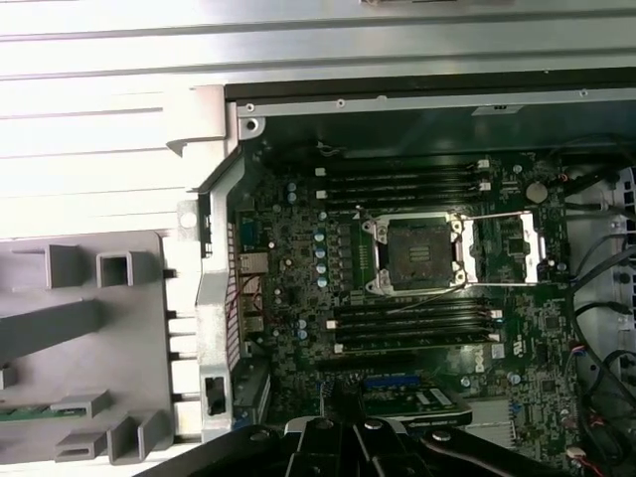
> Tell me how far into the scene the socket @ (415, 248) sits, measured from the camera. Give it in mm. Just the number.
364
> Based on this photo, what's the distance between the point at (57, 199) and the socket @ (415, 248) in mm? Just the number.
348
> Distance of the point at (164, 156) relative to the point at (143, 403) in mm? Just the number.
238
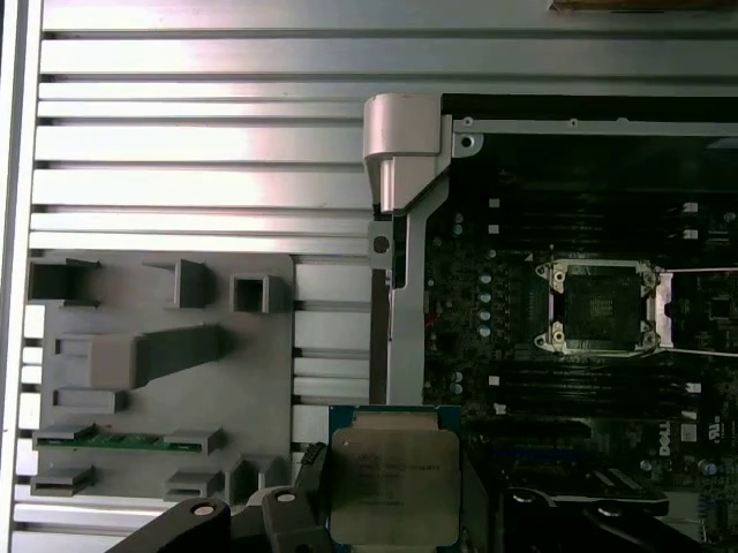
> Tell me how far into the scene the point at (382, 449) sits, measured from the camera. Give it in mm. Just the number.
151
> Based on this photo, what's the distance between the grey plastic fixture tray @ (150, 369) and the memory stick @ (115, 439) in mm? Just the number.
154
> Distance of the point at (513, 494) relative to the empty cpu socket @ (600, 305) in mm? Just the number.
285
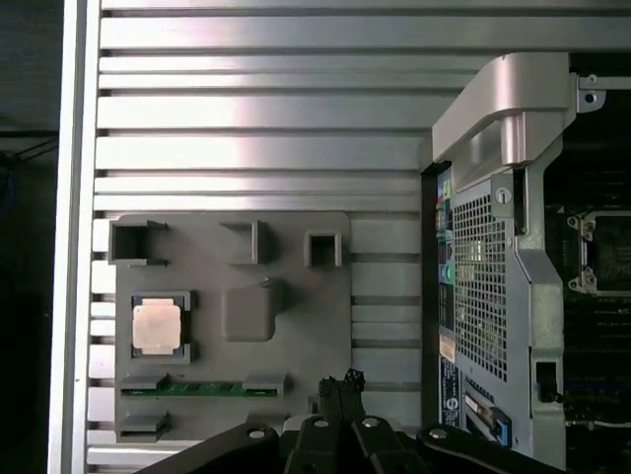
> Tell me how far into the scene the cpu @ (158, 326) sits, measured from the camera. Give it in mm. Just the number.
346
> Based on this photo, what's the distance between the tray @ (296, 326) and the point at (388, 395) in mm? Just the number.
107
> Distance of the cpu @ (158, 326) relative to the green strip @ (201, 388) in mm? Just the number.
67
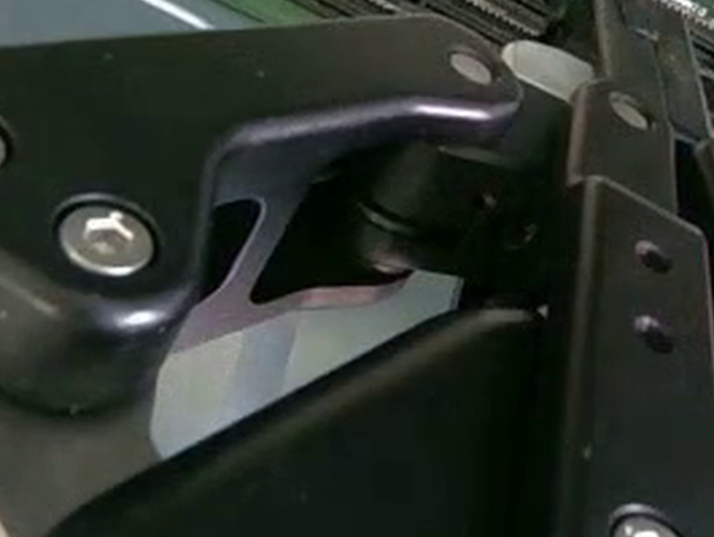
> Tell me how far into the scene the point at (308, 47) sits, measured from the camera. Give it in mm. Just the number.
105
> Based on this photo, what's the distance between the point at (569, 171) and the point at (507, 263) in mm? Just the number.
12
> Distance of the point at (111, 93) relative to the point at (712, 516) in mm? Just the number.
56
